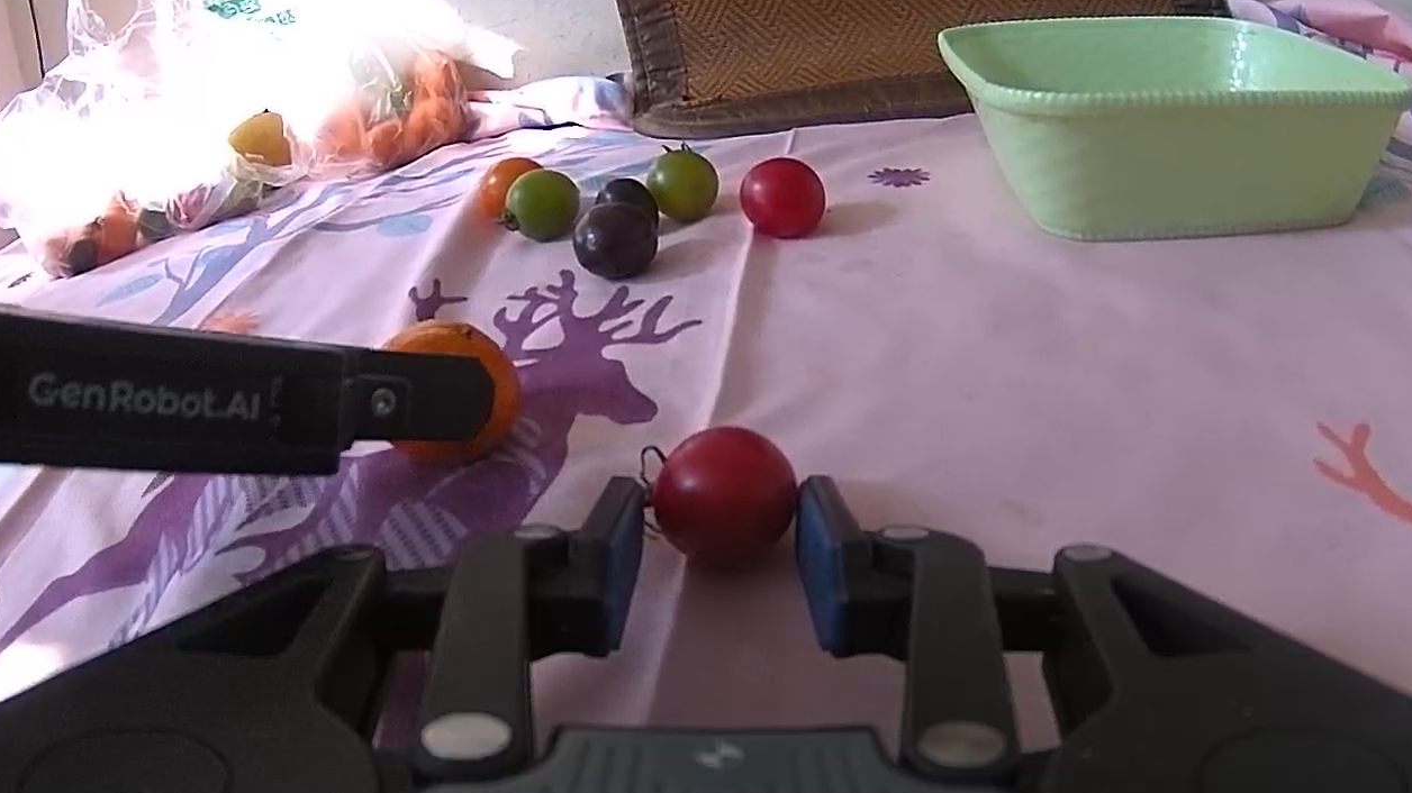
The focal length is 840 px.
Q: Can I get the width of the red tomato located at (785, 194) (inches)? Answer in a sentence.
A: It measures about 1.2 inches.
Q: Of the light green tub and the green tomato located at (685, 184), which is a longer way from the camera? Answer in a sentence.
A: The green tomato is more distant.
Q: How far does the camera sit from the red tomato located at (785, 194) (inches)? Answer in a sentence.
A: It's about 11.7 inches away.
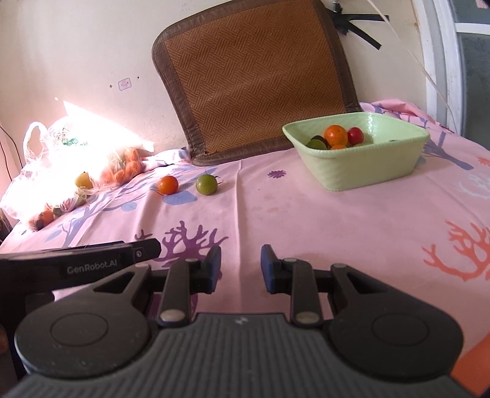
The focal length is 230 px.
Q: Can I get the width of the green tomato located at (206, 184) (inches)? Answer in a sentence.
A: It measures about 1.2 inches.
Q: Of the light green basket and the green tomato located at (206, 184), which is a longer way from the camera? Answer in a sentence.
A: The green tomato is more distant.
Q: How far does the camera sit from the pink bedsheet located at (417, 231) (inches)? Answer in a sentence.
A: It's about 6.1 inches away.
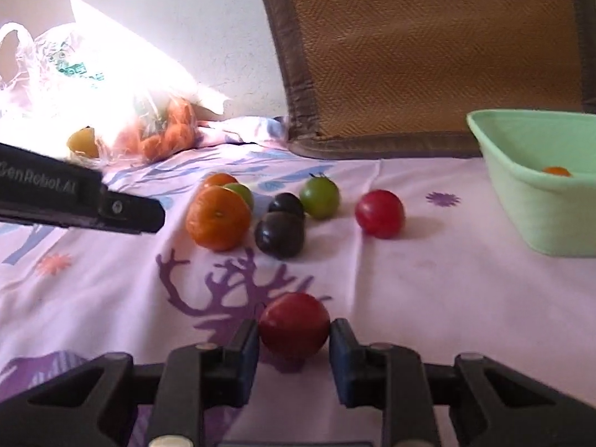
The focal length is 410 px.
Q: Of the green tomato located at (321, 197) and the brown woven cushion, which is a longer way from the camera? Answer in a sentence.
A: The brown woven cushion is more distant.
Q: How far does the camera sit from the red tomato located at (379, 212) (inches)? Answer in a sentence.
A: It's about 9.6 inches away.
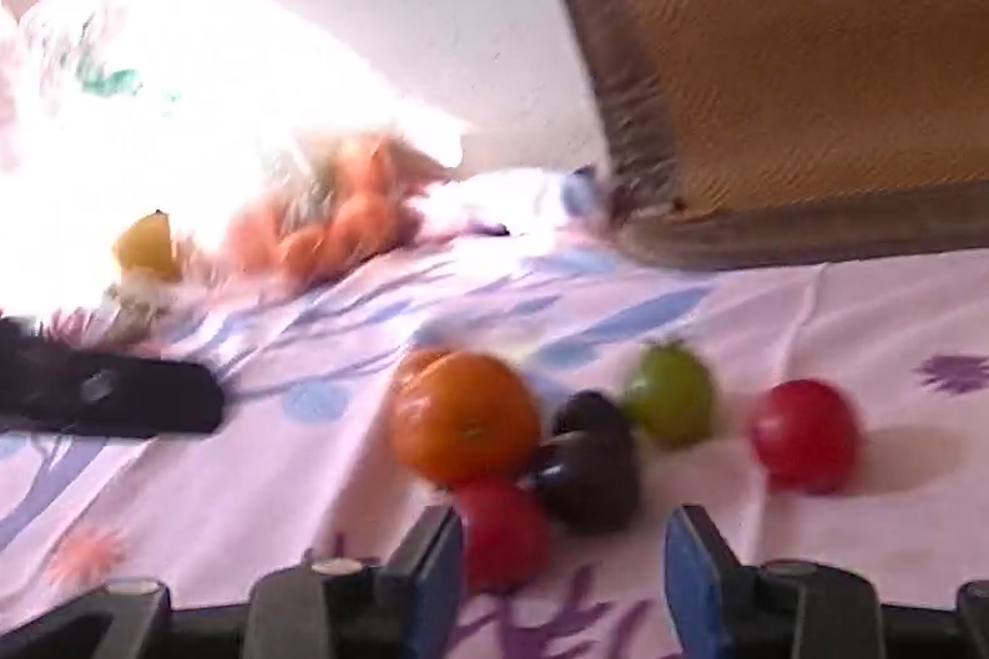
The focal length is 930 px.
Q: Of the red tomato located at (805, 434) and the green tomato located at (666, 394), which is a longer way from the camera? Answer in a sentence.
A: The green tomato is more distant.
